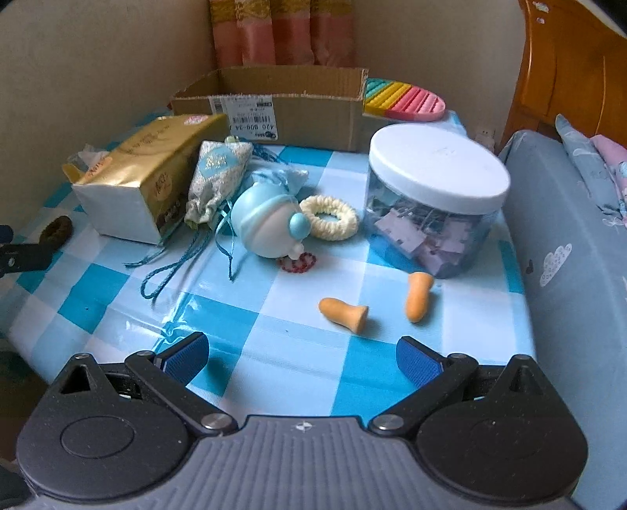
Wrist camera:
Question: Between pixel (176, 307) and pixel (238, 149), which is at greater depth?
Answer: Pixel (238, 149).

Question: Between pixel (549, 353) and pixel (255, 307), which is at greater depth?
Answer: Pixel (549, 353).

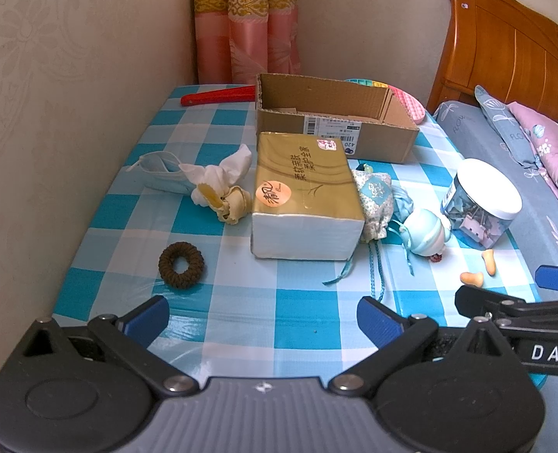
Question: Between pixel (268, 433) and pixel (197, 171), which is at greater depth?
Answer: Pixel (197, 171).

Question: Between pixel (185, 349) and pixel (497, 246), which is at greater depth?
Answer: Pixel (497, 246).

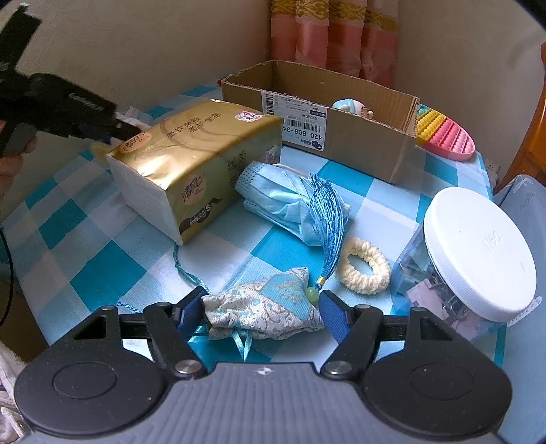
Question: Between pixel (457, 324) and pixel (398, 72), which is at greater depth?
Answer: Pixel (398, 72).

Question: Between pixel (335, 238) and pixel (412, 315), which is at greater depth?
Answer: Pixel (335, 238).

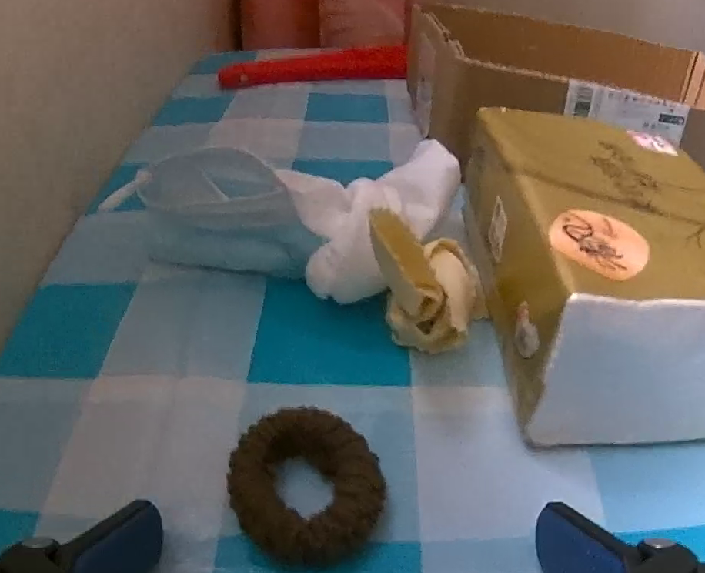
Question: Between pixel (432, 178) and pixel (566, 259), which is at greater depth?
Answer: Pixel (432, 178).

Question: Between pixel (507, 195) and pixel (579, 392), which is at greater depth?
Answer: Pixel (507, 195).

